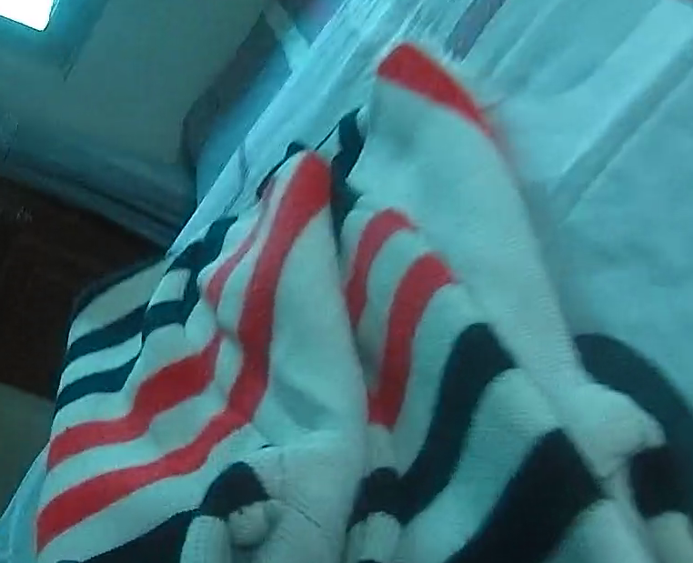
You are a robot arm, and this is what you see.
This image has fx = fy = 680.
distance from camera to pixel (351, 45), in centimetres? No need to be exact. Approx. 37 cm
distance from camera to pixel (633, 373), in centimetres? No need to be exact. Approx. 16 cm
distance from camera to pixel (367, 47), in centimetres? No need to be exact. Approx. 36 cm
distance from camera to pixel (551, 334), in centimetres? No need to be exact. Approx. 16 cm
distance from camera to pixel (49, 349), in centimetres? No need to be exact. Approx. 219 cm
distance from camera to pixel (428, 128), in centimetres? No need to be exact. Approx. 24 cm
